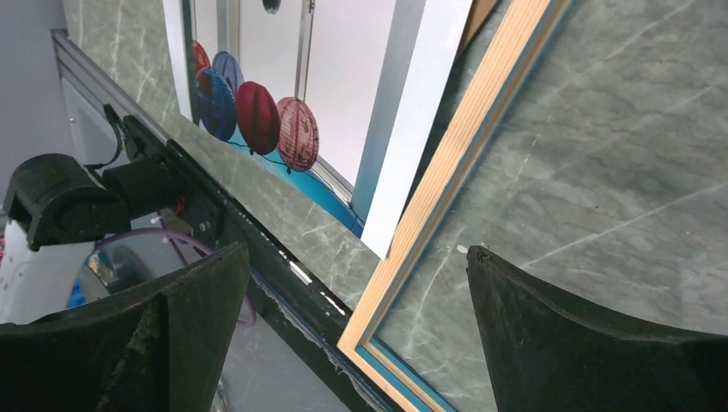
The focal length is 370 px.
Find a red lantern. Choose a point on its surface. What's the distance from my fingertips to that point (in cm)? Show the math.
Where the fingertips would meet: pixel (356, 251), depth ≈ 14.9 cm
Red lantern: pixel (296, 143), depth ≈ 30.3 cm
Forward = object depth - fingertip depth = 30.3 - 14.9 = 15.4 cm
Right of the fingertips ≈ -5.5 cm
Down from the fingertips ≈ -6.8 cm
Straight-line distance = √(forward² + right² + down²) = √(15.4² + (-5.5)² + (-6.8)²) = 17.7 cm
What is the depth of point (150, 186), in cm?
41.6
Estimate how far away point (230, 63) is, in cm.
32.1
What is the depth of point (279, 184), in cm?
34.4
